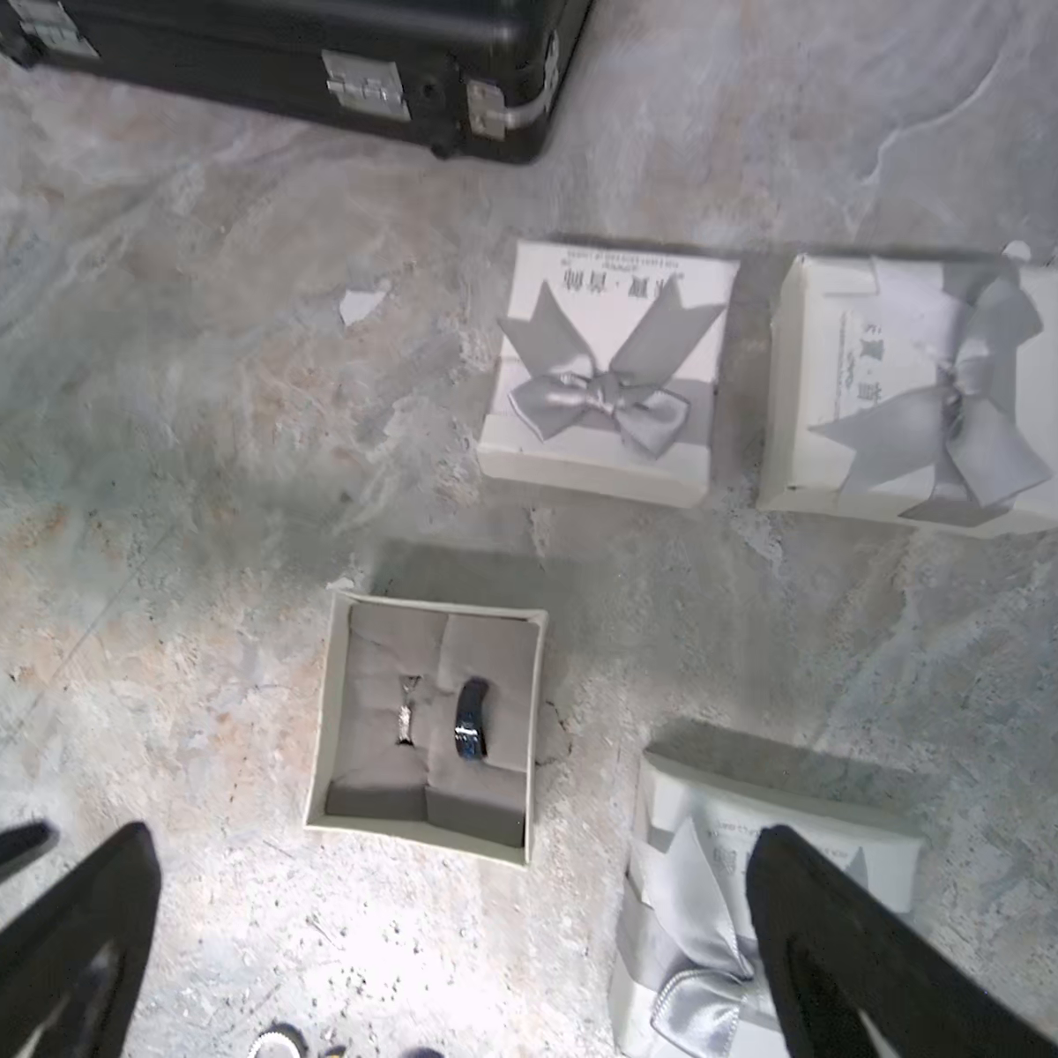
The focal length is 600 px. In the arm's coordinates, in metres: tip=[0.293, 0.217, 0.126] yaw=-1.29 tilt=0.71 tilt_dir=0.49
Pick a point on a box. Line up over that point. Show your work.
Box: pixel (421, 795)
Spot straight below the gripper: (508, 759)
Gap right in the picture ≈ -0.031 m
Gap up in the picture ≈ -0.013 m
Picture right, in the arm's axes = (cos(yaw), sin(yaw)) = (cos(-1.29), sin(-1.29)) = (0.277, -0.961)
Picture up, in the arm's axes = (-sin(yaw), cos(yaw)) = (0.961, 0.277)
Move = gap right * picture right + gap up * picture up = -0.031 * (0.277, -0.961) + (-0.013) * (0.961, 0.277) = (-0.021, 0.026) m
Target = tip + move = (0.293, 0.217) + (-0.021, 0.026) = (0.272, 0.243) m
Length of the move = sqrt((-0.021)^2 + 0.026^2) = 0.033 m
Lined up before moving (within 0.02 m)? 0.033 >= 0.02, so no
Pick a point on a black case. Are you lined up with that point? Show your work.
Black case: pixel (444, 75)
Spot straight below the gripper: (508, 759)
Gap right in the picture ≈ -0.016 m
Gap up in the picture ≈ 0.226 m
Picture right, in the arm's axes = (cos(yaw), sin(yaw)) = (cos(-1.29), sin(-1.29)) = (0.277, -0.961)
Picture up, in the arm's axes = (-sin(yaw), cos(yaw)) = (0.961, 0.277)
Move = gap right * picture right + gap up * picture up = -0.016 * (0.277, -0.961) + 0.226 * (0.961, 0.277) = (0.213, 0.078) m
Target = tip + move = (0.293, 0.217) + (0.213, 0.078) = (0.506, 0.295) m
Length of the move = sqrt(0.213^2 + 0.078^2) = 0.227 m
Lined up (within 0.02 m)? 0.227 >= 0.02, so no
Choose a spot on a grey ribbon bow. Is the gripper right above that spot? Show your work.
Grey ribbon bow: pixel (627, 391)
Spot straight below the gripper: (508, 759)
Gap right in the picture ≈ 0.043 m
Gap up in the picture ≈ 0.112 m
Picture right, in the arm's axes = (cos(yaw), sin(yaw)) = (cos(-1.29), sin(-1.29)) = (0.277, -0.961)
Picture up, in the arm's axes = (-sin(yaw), cos(yaw)) = (0.961, 0.277)
Move = gap right * picture right + gap up * picture up = 0.043 * (0.277, -0.961) + 0.112 * (0.961, 0.277) = (0.120, -0.010) m
Target = tip + move = (0.293, 0.217) + (0.120, -0.010) = (0.413, 0.207) m
Length of the move = sqrt(0.120^2 + (-0.010)^2) = 0.120 m
Lined up (within 0.02 m)? 0.120 >= 0.02, so no
